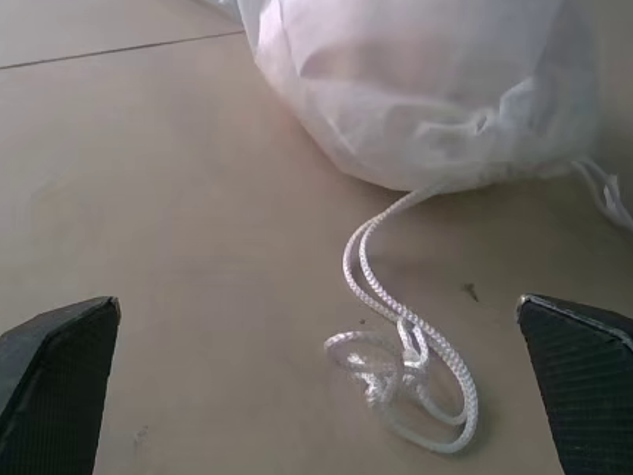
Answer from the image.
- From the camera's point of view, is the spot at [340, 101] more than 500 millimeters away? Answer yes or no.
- No.
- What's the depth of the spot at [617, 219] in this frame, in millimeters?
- It's about 284 millimeters away.
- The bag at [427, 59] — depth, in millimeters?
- It's 216 millimeters away.
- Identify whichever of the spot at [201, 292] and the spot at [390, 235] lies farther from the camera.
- The spot at [390, 235] is more distant.
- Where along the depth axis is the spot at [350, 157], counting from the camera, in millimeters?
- About 233 millimeters from the camera.
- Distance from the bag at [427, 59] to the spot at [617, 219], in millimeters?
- It's about 134 millimeters.
